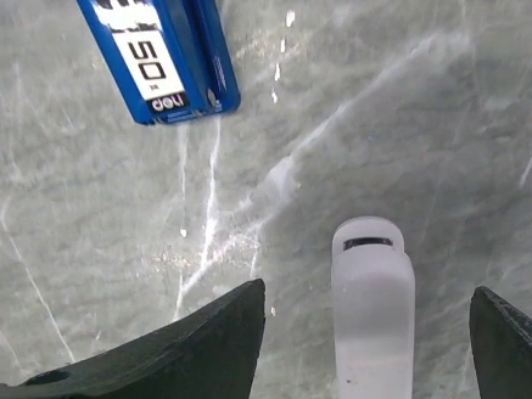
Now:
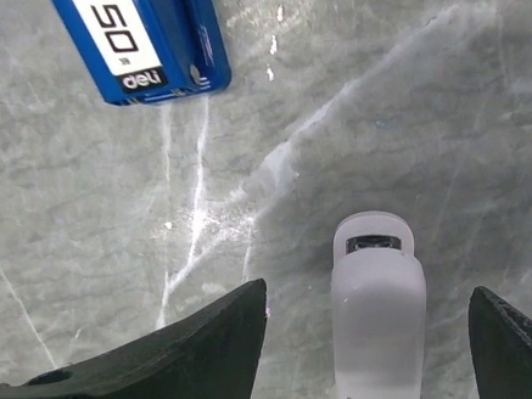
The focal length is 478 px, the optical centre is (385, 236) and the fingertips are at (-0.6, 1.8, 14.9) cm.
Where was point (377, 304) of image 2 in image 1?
[371, 296]
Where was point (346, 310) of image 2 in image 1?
[343, 302]
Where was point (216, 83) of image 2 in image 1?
[227, 106]
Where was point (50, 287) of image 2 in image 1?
[75, 292]
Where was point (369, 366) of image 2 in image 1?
[365, 356]
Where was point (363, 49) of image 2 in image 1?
[355, 74]
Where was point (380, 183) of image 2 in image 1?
[372, 191]
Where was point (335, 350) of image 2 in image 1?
[335, 344]
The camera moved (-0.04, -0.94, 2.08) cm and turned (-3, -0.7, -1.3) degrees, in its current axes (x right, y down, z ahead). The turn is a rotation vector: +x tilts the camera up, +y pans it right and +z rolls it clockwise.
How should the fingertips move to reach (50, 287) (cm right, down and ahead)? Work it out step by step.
Match in image 1: (75, 292)
Lens distortion: small
Corrected for the turn = (75, 292) rotated by (3, 0.7, 1.3) degrees = (84, 260)
Shift in x = 84 - 50 = 34 px
Pixels from centre = 84 - 385 = -301 px
Depth = (focal length * move right - pixels from centre * move ahead) / shift = (478 * (-0.04) - (-301) * 2.08) / 34 = (-19.12 - (-626.08)) / 34 = 606.96 / 34 = 17.9 cm
Right of the camera: about -12.7 cm
Down from the camera: about 1.9 cm
Offset = (right, down, depth) - fingertips = (-12.7, 1.9, 17.9) - (-0.6, 1.8, 14.9) = (-12.1, 0.1, 3.0) cm
Would closing now pinch that exact spot? no
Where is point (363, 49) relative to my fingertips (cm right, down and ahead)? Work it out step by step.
Match in image 1: (355, 74)
Lens distortion: small
Corrected for the turn = (355, 74) rotated by (3, 0.7, 1.3) degrees = (364, 45)
Shift in y = 45 - 49 = -4 px, too small to triangulate
Depth: about 15.9 cm
Right of the camera = (x - centre x) * depth / focal length = (363 - 385) * 15.9 / 478 = -0.7 cm
Down from the camera = (y - centre y) * depth / focal length = (49 - 236) * 15.9 / 478 = -6.2 cm
Offset = (right, down, depth) - fingertips = (-0.7, -6.2, 15.9) - (-0.6, 1.8, 14.9) = (-0.1, -8.0, 1.0) cm
Would closing now pinch that exact spot? no
